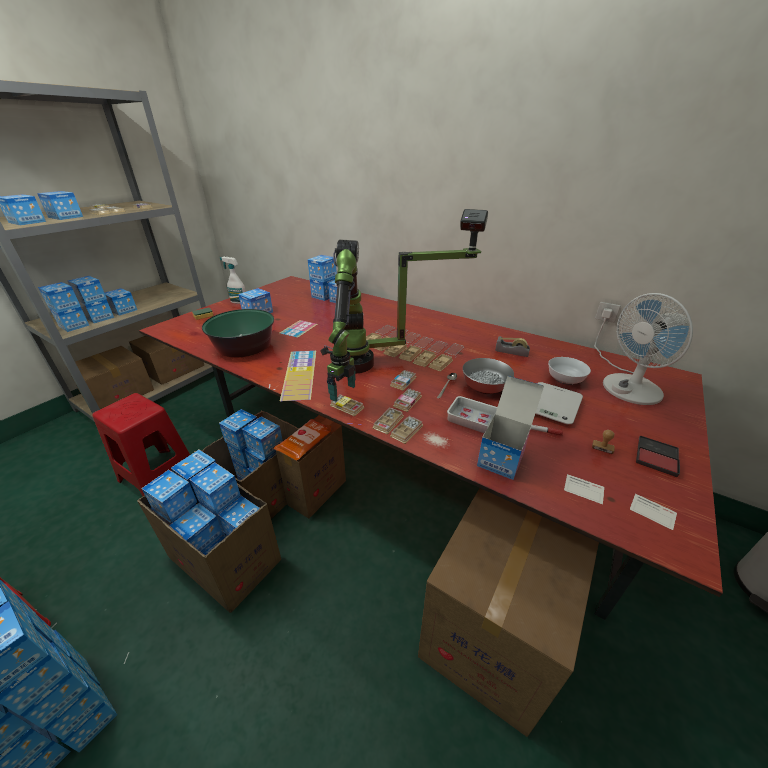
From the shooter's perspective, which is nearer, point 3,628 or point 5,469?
point 3,628

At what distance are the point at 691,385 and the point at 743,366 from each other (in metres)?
0.246

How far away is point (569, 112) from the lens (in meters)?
1.474

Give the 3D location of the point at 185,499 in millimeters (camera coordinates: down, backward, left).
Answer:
(452, -1455, 776)

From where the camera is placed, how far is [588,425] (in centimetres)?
131.0

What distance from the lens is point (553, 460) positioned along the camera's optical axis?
1.168 meters

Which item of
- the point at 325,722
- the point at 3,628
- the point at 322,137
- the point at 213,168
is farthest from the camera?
the point at 213,168

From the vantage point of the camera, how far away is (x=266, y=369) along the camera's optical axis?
1.621 meters

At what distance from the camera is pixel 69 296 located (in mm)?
2074

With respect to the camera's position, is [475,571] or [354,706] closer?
[475,571]

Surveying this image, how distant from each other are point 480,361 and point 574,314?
0.630 m

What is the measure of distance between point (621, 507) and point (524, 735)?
830 millimetres

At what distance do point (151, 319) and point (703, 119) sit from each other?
331.3cm

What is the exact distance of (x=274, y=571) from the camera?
64.52 inches

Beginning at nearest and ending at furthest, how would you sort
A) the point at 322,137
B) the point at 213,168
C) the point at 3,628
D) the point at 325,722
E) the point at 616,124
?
the point at 3,628, the point at 325,722, the point at 616,124, the point at 322,137, the point at 213,168

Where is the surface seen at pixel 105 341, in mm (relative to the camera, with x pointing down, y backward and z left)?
(-301, -2636, 1974)

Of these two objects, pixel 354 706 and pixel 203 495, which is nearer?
pixel 354 706

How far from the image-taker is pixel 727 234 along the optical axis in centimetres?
138.6

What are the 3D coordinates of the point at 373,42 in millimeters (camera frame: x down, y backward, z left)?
(-1602, -1745, 49)

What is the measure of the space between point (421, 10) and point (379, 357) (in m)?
1.487

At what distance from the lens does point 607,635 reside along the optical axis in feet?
4.693

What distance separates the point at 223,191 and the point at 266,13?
1.116 m

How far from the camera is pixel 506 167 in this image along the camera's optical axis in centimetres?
168.1
